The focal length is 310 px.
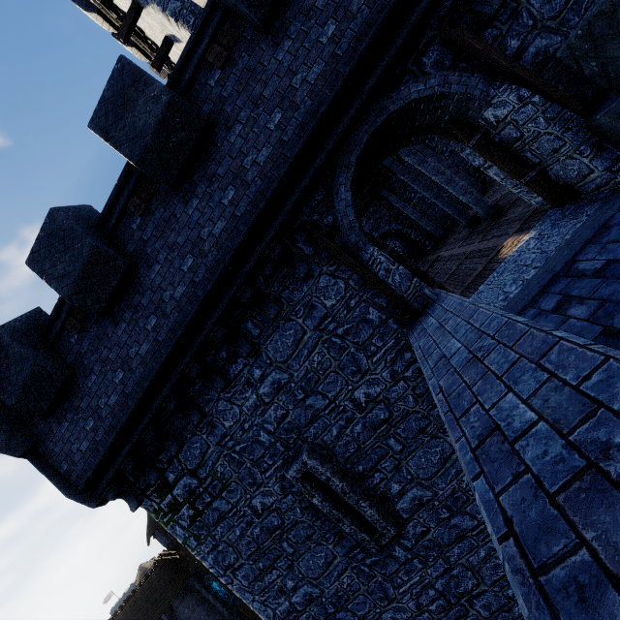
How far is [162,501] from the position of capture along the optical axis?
24.5ft

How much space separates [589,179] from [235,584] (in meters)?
10.8

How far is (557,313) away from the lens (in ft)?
13.0

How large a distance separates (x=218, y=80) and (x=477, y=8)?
424cm

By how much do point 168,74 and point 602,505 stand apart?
1094 inches

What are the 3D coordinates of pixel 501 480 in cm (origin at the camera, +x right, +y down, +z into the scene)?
(91, 81, 148)

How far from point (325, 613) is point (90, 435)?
6.60 meters

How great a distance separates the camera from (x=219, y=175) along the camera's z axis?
5.60 meters

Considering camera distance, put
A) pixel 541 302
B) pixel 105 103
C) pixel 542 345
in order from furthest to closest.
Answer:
pixel 105 103 > pixel 541 302 > pixel 542 345

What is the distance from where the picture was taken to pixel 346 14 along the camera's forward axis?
482cm

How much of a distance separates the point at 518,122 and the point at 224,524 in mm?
9760

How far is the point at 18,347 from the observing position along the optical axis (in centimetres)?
654

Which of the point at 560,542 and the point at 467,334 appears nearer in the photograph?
the point at 560,542

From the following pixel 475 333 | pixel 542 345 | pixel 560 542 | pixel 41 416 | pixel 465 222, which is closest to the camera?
pixel 560 542

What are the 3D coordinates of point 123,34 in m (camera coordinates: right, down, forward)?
(-7.06, -10.43, 11.73)

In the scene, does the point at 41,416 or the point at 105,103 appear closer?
the point at 105,103

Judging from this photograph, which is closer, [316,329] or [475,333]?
[475,333]

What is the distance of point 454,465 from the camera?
5824mm

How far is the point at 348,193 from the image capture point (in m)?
5.53

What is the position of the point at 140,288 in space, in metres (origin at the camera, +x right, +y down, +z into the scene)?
(-3.42, -0.44, 6.27)

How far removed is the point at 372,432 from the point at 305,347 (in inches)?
83.6

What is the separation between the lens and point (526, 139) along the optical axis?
5.08 metres

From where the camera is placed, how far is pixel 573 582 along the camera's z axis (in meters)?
0.97
